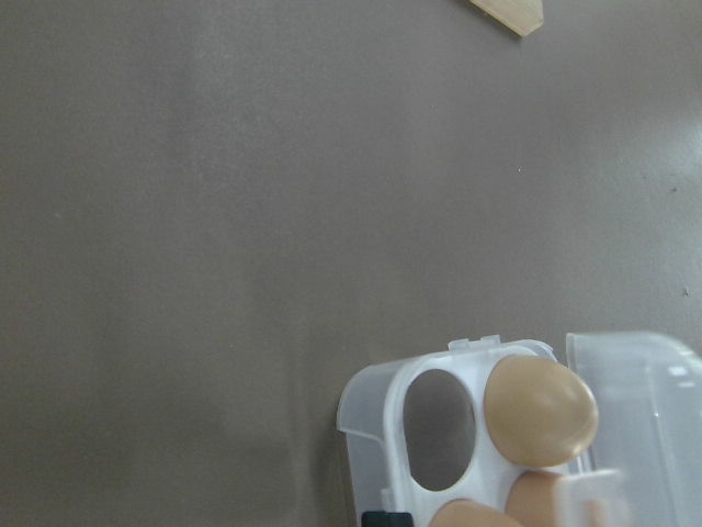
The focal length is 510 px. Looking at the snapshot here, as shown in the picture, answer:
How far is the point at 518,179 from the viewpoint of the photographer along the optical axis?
30.5 cm

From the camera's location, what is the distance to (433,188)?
0.258 m

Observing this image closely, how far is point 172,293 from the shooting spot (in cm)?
16.9

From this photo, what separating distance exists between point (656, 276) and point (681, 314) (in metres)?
0.043

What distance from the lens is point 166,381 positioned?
0.531 feet

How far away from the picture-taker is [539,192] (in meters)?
0.315

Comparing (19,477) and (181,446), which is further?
(181,446)

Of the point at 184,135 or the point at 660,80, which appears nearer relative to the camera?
the point at 184,135

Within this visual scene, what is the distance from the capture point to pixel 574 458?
0.198 m

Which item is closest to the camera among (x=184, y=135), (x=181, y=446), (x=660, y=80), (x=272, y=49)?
(x=181, y=446)

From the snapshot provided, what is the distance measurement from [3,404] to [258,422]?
75mm

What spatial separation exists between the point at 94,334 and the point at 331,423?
0.294ft

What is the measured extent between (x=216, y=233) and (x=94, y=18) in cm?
8.4

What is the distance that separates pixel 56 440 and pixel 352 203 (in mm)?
139

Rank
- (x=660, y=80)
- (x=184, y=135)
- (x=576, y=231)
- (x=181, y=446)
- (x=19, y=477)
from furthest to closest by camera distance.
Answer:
(x=660, y=80)
(x=576, y=231)
(x=184, y=135)
(x=181, y=446)
(x=19, y=477)

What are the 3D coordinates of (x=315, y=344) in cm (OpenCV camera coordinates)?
(-1.4, 3.0, 19.7)

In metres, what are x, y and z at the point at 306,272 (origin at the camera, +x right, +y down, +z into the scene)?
(-0.018, 0.002, 0.202)

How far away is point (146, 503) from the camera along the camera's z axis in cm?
15.1

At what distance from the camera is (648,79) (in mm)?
469

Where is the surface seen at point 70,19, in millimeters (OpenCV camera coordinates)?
(-93, -82, 169)

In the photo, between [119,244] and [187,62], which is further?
[187,62]

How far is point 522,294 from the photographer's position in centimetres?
28.2

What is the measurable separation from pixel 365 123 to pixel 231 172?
3.03 inches
